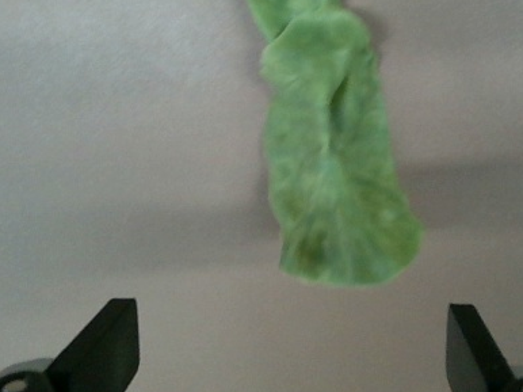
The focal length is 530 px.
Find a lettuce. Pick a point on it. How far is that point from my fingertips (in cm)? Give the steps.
Where the fingertips would meet: at (293, 329), depth ≈ 16.4 cm
Lettuce: at (331, 152), depth ≈ 23.0 cm
Ahead = object depth - fingertip depth = 23.0 - 16.4 = 6.6 cm
Right of the fingertips ≈ 1.2 cm
Down from the fingertips ≈ -5.3 cm
Total distance = √(ahead² + right² + down²) = √(6.6² + 1.2² + (-5.3)²) = 8.5 cm
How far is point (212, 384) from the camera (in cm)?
28.5
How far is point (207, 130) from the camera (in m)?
0.258
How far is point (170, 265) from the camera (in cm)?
27.2
